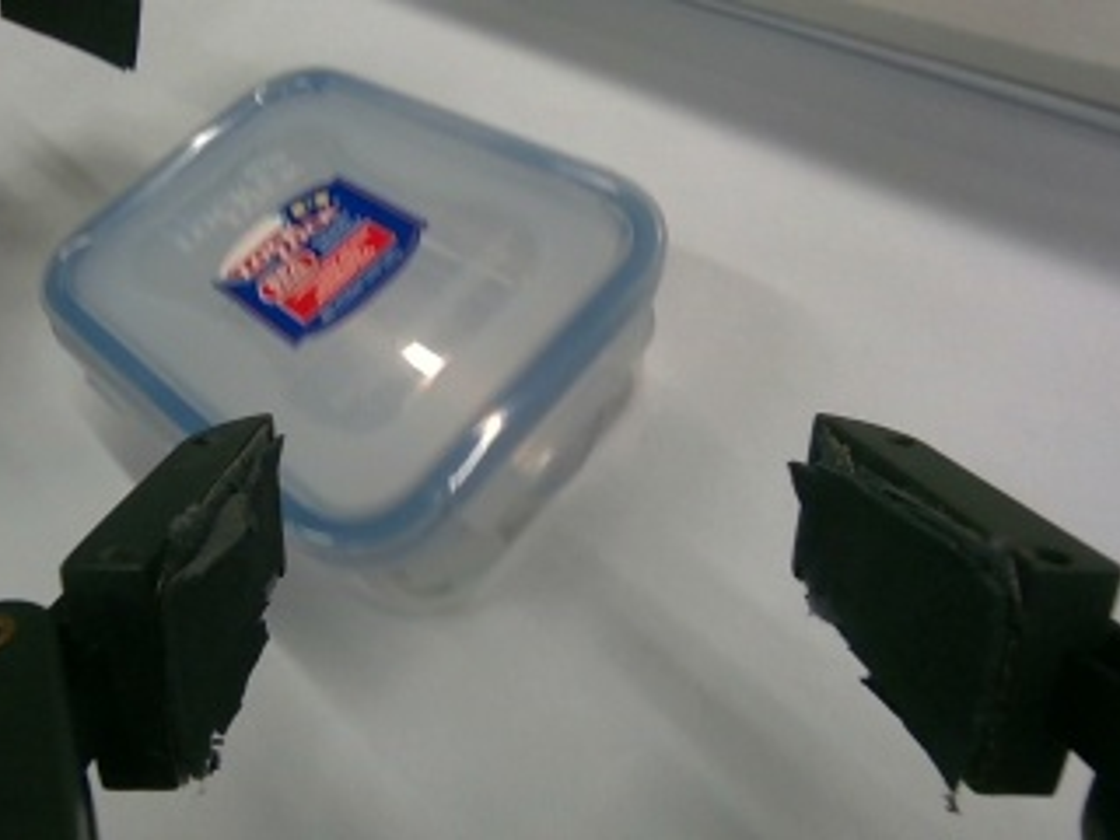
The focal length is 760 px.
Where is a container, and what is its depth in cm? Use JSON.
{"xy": [365, 299], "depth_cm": 14.3}
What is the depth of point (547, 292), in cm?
13.5
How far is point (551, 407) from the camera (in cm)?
13.1
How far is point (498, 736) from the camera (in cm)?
14.7
